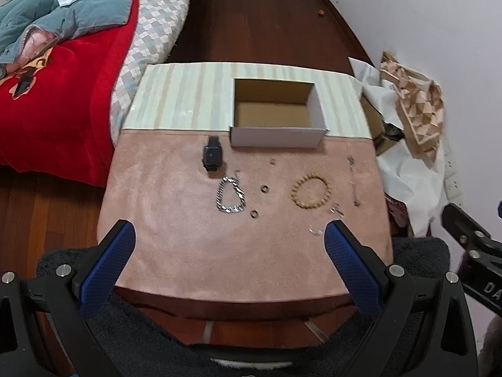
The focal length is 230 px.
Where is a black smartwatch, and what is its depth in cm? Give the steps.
Pixel: (213, 151)
Opposite edges: (212, 135), (212, 171)
Apparent span = 171 − 135 = 36 px
Real span ≈ 6.6 cm
Depth = focal length × real span ÷ apparent span = 230 × 6.6 ÷ 36 = 42.2 cm
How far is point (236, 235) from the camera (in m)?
0.378
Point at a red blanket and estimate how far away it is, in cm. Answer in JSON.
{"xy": [54, 128], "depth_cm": 46.8}
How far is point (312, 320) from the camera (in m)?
0.651
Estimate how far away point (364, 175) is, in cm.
42.6
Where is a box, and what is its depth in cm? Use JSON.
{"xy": [274, 113], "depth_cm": 49.1}
